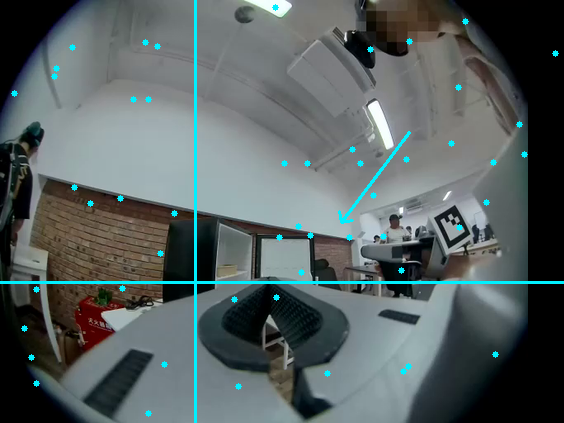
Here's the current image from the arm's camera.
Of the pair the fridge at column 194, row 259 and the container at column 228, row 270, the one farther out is the container.
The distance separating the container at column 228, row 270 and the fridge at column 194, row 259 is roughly 19 cm.
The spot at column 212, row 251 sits 46 cm from the camera.
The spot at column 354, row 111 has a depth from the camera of 152 cm.
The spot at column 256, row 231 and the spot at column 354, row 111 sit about 255 cm from each other.
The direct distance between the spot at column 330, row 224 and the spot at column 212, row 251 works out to 240 cm.
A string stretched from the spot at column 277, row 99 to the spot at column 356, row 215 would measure 342 cm.
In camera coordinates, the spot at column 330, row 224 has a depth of 231 cm.
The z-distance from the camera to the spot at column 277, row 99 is 145 cm.
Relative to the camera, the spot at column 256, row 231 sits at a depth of 141 cm.
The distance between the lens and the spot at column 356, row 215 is 310 cm.
